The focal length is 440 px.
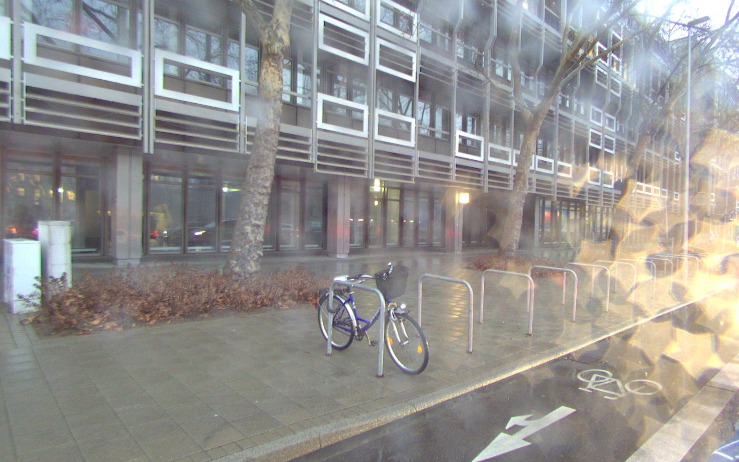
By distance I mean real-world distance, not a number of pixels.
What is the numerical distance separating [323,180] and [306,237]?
4.26m

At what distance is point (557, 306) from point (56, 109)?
11258mm

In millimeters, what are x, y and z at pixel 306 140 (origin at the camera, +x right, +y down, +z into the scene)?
(-1995, -2779, 14131)

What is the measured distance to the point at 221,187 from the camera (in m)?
16.5

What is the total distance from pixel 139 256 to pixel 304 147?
20.1 feet

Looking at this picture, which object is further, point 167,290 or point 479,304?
point 479,304

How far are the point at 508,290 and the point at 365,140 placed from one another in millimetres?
7798

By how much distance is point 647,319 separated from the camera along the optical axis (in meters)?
7.85

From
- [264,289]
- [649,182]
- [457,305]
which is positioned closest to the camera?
[264,289]

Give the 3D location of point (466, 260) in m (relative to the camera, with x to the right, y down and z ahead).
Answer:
(3.92, 1.12, 17.85)

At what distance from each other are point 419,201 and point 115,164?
15416 mm

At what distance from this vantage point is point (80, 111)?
35.6 ft

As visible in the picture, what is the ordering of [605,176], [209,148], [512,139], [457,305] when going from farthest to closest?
[605,176] → [512,139] → [209,148] → [457,305]

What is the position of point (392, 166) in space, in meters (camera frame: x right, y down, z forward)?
(0.94, -2.55, 18.25)

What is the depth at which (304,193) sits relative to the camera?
19.0m

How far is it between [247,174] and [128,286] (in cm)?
285

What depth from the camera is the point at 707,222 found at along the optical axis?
48.2 metres

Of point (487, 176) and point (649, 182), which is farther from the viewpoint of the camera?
point (649, 182)

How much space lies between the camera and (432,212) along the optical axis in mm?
25125

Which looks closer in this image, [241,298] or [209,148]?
[241,298]

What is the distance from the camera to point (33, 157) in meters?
13.0

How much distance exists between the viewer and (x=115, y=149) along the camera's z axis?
1190 cm

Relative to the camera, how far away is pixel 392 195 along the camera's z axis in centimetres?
2384
